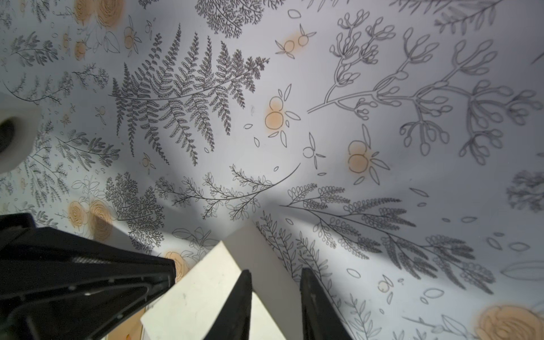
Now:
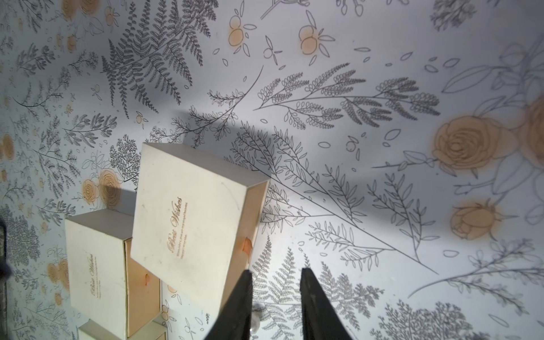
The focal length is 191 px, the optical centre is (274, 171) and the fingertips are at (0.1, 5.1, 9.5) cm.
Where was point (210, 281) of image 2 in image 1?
out of view
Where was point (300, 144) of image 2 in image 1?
[326, 262]
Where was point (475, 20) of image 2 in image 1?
out of view
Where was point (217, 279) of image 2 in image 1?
out of view
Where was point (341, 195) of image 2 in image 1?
[362, 331]
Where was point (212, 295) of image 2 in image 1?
out of view
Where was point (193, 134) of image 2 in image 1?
[205, 203]
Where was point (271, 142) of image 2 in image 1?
[293, 246]
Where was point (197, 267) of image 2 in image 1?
out of view
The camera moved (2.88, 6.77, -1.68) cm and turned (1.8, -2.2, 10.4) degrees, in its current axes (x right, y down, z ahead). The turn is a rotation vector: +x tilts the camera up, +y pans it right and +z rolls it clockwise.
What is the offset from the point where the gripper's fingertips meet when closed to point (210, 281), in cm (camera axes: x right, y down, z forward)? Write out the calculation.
In image 1: out of view, so can't triangulate
Depth by eye ≈ 12.8 cm
Right of the camera ≈ -4.3 cm
Down from the camera ≈ 6.9 cm
Offset = (right, down, depth) - fingertips = (-4.3, 6.9, 12.8) - (0.1, 5.1, 9.5) = (-4.4, 1.8, 3.3) cm
Between the fingers? no
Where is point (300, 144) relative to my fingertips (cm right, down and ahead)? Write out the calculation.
In image 1: (326, 262)
Lens distortion: small
With the camera's turn undone = (326, 262) rotated by (-1.8, 2.2, -10.4) degrees = (351, 259)
Parallax in y = 259 - 144 = 115 px
Pixels from centre = 259 - 171 = 88 px
Depth = (focal length · move down - pixels from centre · move ahead) / parallax = (191 · 6.77 - 88 · (-1.68)) / 115 = (1293.07 - (-147.84)) / 115 = 1440.91 / 115 = 12.5 cm
Right of the camera ≈ 1.7 cm
Down from the camera ≈ -1.6 cm
Offset = (right, down, depth) - fingertips = (1.7, -1.6, 12.5) - (0.1, 5.1, 9.5) = (1.6, -6.7, 3.0) cm
Between the fingers? no
